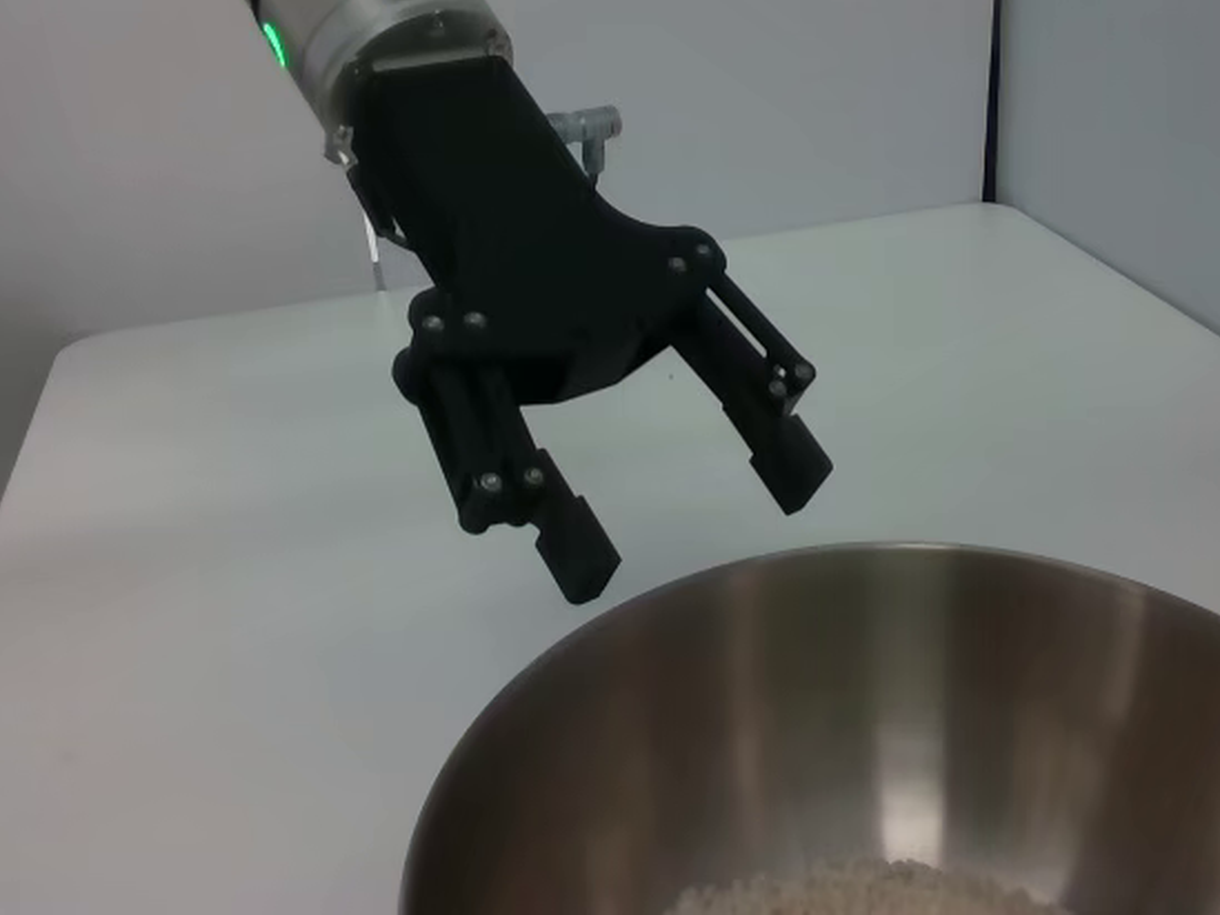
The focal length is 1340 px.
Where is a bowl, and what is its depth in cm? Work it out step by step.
Position in the image: (947, 674)
Endpoints: (884, 545), (884, 858)
Apparent span = 858 - 545 = 313 px
Physical span: about 8.8 cm
Depth = focal length * physical span / apparent span = 1340 * 8.8 / 313 = 37.7 cm
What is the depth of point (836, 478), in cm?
59.3
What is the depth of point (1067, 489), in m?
0.574
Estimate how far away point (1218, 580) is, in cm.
51.1
